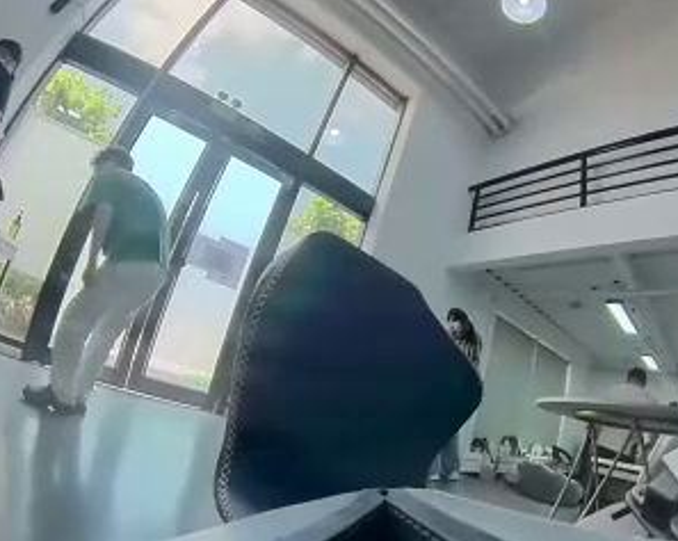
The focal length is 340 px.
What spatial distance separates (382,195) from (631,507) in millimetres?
4010

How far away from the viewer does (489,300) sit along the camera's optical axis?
15.519 ft

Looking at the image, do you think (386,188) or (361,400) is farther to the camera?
(386,188)

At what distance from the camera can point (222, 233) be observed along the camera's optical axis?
3212 millimetres

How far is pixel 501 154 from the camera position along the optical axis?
4.582 metres

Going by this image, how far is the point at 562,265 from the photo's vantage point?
12.639 ft

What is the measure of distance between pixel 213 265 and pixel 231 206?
0.601 metres

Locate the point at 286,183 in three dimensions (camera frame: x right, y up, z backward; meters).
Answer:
(-0.549, 0.907, -3.608)

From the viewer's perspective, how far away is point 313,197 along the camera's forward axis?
3.794 m

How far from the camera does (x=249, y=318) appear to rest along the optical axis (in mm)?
364

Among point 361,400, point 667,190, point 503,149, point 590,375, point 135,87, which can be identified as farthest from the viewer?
point 590,375

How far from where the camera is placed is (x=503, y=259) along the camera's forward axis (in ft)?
11.886

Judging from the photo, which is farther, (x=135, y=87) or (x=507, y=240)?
(x=507, y=240)

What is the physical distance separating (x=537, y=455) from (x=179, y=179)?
7.201 metres

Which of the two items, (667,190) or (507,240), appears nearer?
(667,190)

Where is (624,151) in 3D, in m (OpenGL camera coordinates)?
(2.995, 1.393, -2.953)

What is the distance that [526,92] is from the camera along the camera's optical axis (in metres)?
4.551

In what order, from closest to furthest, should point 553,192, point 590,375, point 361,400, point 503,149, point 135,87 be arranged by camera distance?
point 361,400 < point 135,87 < point 553,192 < point 503,149 < point 590,375

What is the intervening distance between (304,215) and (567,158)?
3.072m

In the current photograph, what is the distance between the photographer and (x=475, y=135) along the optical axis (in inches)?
193.60

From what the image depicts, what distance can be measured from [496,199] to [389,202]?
155.8cm

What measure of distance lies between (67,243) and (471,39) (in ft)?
18.975

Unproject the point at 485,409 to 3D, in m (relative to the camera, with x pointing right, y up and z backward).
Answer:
(2.215, -2.099, -4.649)
